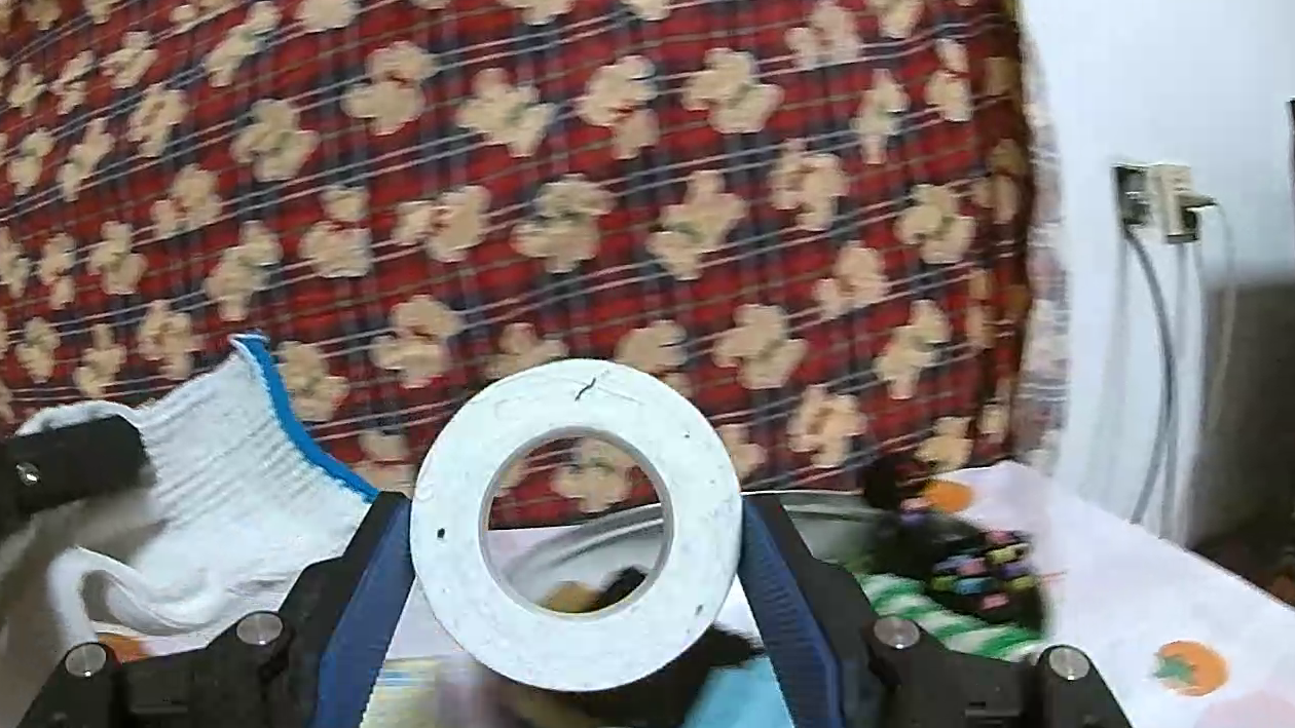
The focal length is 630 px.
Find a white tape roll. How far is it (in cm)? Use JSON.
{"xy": [534, 646], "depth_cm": 10.6}
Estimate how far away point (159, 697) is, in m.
0.06
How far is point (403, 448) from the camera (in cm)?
51.5
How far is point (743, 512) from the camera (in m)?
0.12
